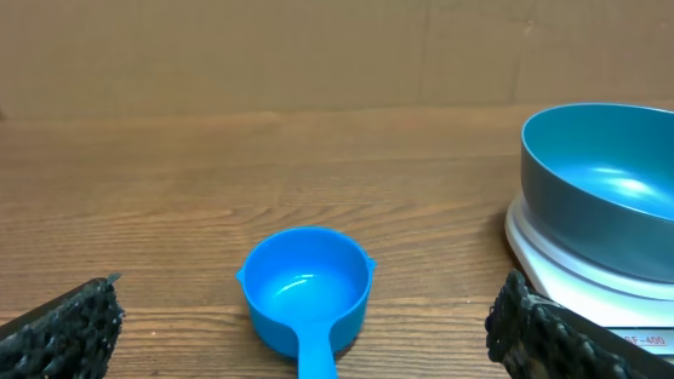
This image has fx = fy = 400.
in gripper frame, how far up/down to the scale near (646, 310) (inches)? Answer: Down by 5.0 inches.
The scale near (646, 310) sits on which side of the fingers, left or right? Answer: Right.
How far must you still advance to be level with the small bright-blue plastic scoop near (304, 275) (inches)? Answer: 6.5 inches.
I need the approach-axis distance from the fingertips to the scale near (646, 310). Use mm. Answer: 116 millimeters.
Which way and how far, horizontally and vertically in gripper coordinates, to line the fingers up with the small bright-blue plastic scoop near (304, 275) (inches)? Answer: Left by 0.2 inches, then down by 5.6 inches.
